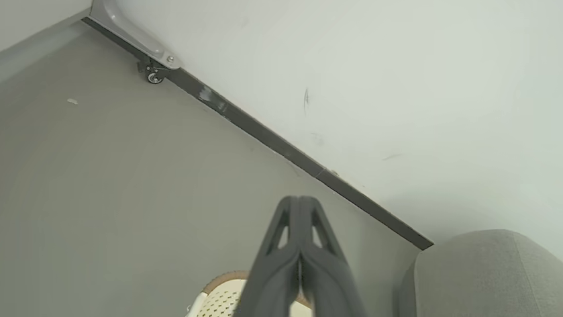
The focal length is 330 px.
From the viewpoint, the surface at (251, 117) is farther than the surface at (35, 160) by approximately 32 centimeters.
Relative to the camera, the surface at (79, 41) is deeper than the surface at (441, 3) by 16 centimeters.
Looking through the camera, the surface at (99, 66) is about 79 centimeters away.
Looking through the camera, the surface at (94, 90) is about 74 centimeters away.
The actual distance between the surface at (94, 90) and the surface at (35, 160) is close to 22 centimeters.
Along the camera's viewing axis, the surface at (162, 133) is 77 centimeters out.
The distance of the surface at (79, 41) from the surface at (99, 66) is about 8 centimeters.
The real-world distance between the surface at (162, 133) and the surface at (251, 117) is approximately 24 centimeters.
